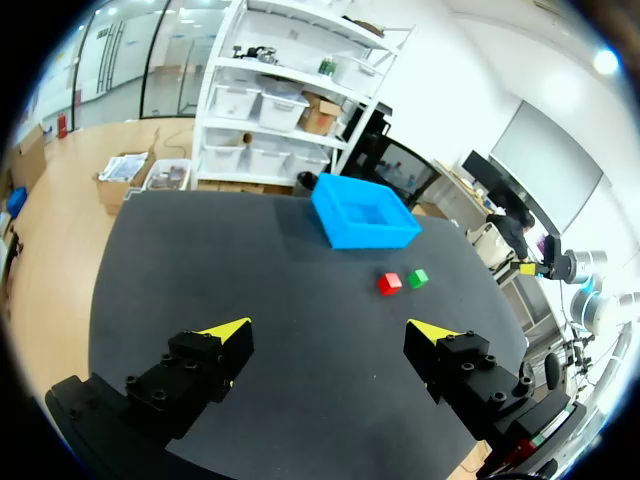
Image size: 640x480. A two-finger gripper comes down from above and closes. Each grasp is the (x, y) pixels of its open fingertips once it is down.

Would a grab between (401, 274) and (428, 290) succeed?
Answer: Yes

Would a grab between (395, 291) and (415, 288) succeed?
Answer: No

